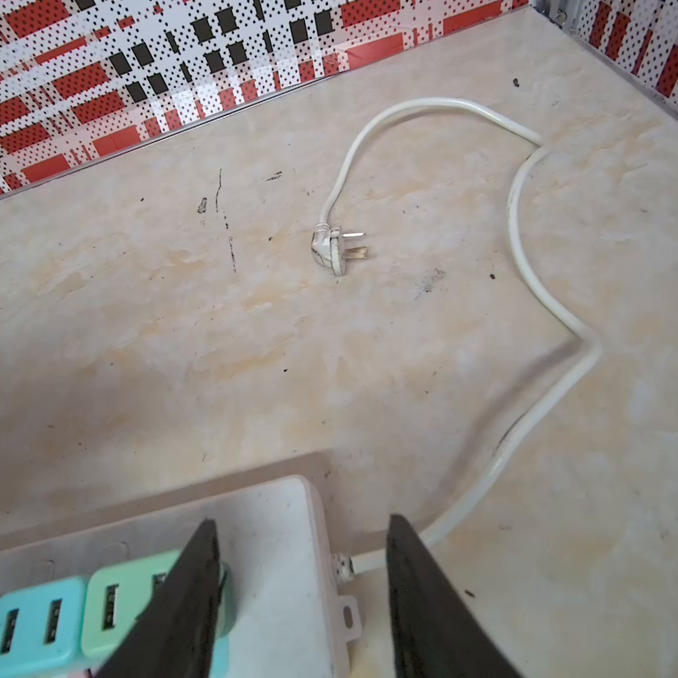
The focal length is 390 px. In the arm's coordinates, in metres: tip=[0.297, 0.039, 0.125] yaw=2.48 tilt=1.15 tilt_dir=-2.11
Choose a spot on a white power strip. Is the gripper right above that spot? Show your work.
White power strip: at (274, 523)
Where the gripper would land: (359, 599)
Offset right in the image ≈ -0.032 m
Offset up in the image ≈ 0.025 m
Image right, in the arm's axes = (cos(yaw), sin(yaw)) = (cos(2.48), sin(2.48)) = (-0.789, 0.614)
Image up, in the arm's axes = (-sin(yaw), cos(yaw)) = (-0.614, -0.789)
Move = offset right × image right + offset up × image up = -0.032 × (-0.789, 0.614) + 0.025 × (-0.614, -0.789) = (0.010, -0.039) m
Target = tip + move = (0.297, 0.039) + (0.010, -0.039) = (0.307, 0.000) m
Length of the move = √(0.010² + (-0.039)²) = 0.040 m
Lined up (within 0.02 m)? 0.040 ≥ 0.02, so no
